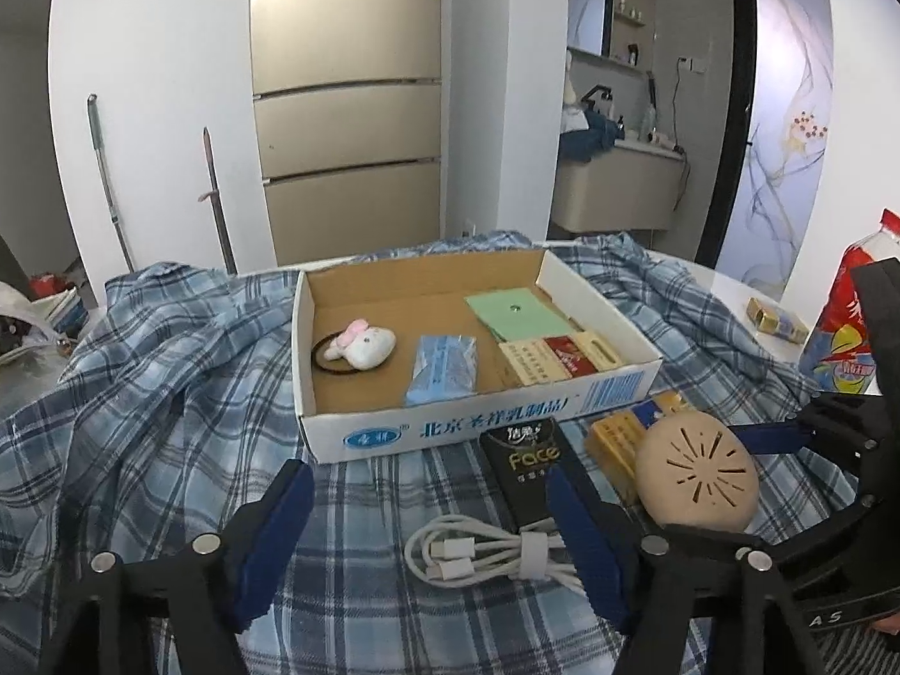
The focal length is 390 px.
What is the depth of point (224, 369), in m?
0.28
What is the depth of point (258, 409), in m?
0.24
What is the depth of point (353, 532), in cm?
18.6
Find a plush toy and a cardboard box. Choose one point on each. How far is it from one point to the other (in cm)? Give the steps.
Plush toy: pixel (365, 346), depth ~ 26.8 cm
Cardboard box: pixel (354, 415), depth ~ 19.5 cm
Gap across the image ~ 3.8 cm
Depth gap = 26.8 - 19.5 = 7.3 cm
Distance = sqrt(gap across the image**2 + depth gap**2) = sqrt(3.8**2 + 7.3**2) = 8.2 cm
